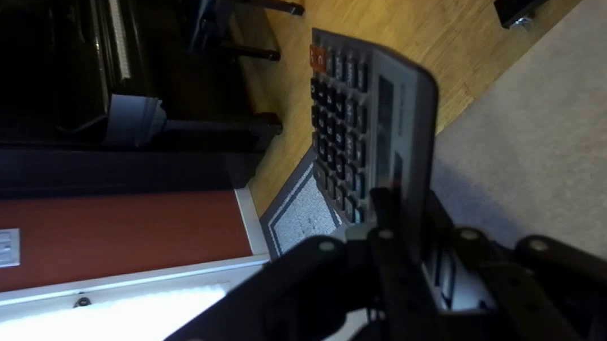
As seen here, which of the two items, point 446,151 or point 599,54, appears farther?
point 446,151

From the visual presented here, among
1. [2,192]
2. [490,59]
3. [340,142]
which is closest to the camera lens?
[340,142]

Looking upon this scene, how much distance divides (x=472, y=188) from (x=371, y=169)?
0.713ft

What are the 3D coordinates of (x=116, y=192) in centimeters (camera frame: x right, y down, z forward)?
(-106.3, 12.3, 244.3)

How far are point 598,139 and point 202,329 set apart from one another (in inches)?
11.33

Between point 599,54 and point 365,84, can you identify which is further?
point 599,54

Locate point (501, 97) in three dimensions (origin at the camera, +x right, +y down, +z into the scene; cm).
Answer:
(16.0, -5.9, 32.7)

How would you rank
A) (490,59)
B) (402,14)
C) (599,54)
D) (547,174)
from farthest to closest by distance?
(402,14) > (490,59) > (547,174) > (599,54)

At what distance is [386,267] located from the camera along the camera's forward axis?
0.103 meters

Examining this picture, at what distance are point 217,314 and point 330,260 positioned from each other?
34 mm

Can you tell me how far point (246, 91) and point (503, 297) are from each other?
102.24 inches

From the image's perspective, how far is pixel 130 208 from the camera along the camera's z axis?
8.181 ft

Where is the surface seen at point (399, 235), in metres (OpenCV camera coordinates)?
(0.029, 0.020, 0.126)

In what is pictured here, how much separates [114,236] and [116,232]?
20mm

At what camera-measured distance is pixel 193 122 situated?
211.8 cm

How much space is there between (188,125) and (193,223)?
28.28 inches

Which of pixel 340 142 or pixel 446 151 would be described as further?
pixel 446 151

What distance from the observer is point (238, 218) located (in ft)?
8.781

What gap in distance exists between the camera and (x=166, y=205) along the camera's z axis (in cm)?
257.6

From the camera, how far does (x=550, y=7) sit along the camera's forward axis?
104.9cm

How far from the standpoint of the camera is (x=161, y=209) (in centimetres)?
255.4

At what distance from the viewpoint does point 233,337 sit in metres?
0.087

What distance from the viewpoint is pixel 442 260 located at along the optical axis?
5.23 inches
